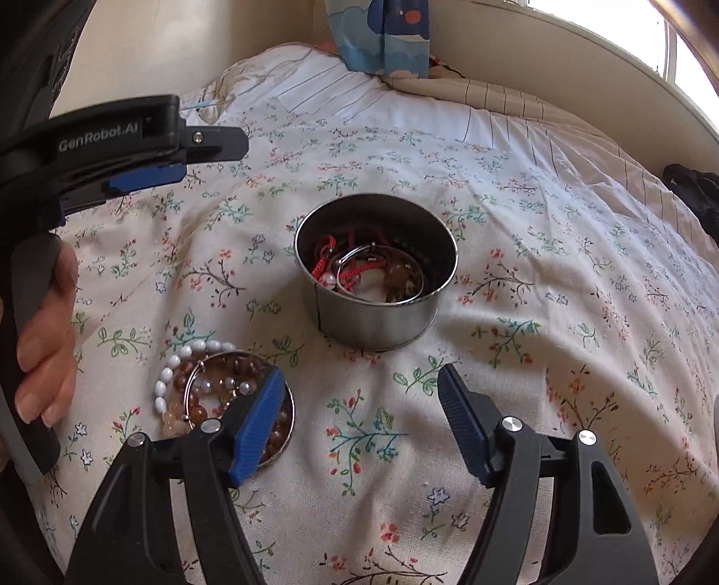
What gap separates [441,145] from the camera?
1.249ft

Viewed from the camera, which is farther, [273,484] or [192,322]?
[192,322]

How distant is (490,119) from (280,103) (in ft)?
1.57

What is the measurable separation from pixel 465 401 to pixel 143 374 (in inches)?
7.53

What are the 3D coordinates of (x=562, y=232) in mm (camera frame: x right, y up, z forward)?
(194, 67, 209)

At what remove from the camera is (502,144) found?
409mm

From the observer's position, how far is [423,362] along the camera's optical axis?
15.9 cm

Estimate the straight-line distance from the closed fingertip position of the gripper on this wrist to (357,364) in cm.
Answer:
3.3

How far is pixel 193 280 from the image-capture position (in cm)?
17.2

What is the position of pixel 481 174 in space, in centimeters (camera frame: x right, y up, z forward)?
(16.1, 17.0, 31.5)

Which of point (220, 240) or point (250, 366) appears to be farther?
point (220, 240)

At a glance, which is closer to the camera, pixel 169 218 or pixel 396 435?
pixel 396 435

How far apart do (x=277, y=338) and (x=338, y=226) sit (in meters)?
0.09

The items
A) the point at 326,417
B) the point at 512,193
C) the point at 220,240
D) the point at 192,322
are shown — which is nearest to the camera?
the point at 326,417

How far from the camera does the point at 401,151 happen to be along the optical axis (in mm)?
347

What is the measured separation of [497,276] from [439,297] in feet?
0.21

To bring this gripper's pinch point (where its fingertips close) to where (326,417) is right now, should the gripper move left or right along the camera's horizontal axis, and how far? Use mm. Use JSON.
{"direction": "left", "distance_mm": 20}

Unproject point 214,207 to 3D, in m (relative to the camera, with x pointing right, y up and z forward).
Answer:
(-0.138, 0.090, 0.224)

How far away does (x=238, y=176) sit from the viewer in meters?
0.32

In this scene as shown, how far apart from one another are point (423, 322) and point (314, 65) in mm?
765

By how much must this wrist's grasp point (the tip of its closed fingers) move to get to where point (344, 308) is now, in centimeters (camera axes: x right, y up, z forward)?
(-1.0, 3.3, 1.4)

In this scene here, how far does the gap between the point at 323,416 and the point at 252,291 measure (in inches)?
3.91

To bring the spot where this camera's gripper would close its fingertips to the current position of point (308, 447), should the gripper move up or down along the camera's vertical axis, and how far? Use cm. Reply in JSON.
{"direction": "down", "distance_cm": 3.7}

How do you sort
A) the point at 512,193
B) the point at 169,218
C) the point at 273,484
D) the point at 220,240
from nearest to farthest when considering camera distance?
1. the point at 273,484
2. the point at 220,240
3. the point at 169,218
4. the point at 512,193

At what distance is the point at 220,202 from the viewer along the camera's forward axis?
9.00 inches

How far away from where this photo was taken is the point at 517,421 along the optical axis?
0.236 feet

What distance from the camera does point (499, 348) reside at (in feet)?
0.49
